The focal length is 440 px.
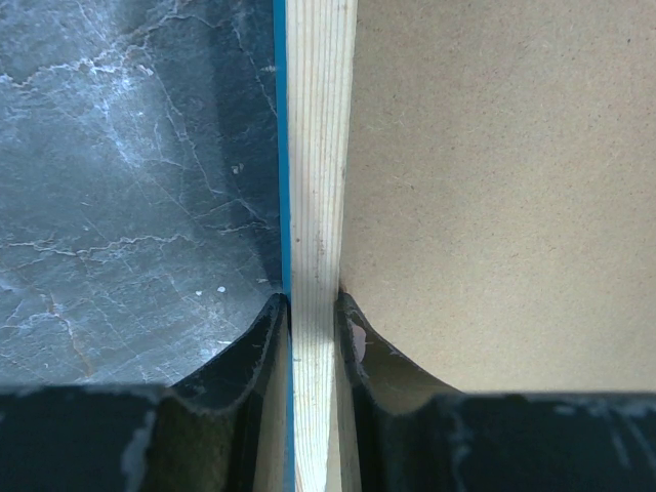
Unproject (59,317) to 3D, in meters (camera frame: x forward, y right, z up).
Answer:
(0.140, -0.087, -0.023)

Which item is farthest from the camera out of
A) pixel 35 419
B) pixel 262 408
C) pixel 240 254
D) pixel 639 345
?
pixel 639 345

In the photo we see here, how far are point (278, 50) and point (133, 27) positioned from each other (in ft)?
0.11

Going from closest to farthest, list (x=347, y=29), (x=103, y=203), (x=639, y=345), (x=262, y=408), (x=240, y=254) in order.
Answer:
(x=262, y=408) < (x=347, y=29) < (x=103, y=203) < (x=240, y=254) < (x=639, y=345)

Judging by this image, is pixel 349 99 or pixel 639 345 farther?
pixel 639 345

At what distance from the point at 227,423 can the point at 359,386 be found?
0.03 metres

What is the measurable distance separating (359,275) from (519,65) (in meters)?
0.08

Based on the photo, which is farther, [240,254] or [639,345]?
[639,345]

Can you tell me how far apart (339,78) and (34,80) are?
0.07 m

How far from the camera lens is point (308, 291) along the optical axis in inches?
5.40

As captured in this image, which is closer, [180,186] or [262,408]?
[262,408]

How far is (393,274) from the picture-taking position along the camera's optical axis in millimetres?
153

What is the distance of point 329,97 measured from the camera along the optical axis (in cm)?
10.8

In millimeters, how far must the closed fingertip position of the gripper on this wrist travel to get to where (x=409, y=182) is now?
51

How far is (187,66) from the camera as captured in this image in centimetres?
10.5

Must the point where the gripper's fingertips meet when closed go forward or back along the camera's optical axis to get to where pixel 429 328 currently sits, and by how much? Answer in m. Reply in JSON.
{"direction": "forward", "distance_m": 0.025}

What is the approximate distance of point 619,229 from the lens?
6.33 inches

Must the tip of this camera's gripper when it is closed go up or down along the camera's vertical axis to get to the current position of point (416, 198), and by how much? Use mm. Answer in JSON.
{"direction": "up", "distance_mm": 34}

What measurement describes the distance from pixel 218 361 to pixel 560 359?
0.17 meters

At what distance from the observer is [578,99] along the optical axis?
12.7cm

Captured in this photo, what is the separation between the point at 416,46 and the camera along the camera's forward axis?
0.361 feet

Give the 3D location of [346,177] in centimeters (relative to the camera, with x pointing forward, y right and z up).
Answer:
(12.8, 0.5, 2.0)

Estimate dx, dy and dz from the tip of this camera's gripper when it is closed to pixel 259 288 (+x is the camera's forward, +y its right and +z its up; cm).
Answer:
(0.2, -1.8, 0.4)

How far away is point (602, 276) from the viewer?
0.17m

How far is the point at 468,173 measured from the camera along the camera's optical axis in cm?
13.4

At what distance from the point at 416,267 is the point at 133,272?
3.64 inches

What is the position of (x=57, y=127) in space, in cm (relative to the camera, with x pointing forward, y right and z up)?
(10.6, -6.6, 2.9)
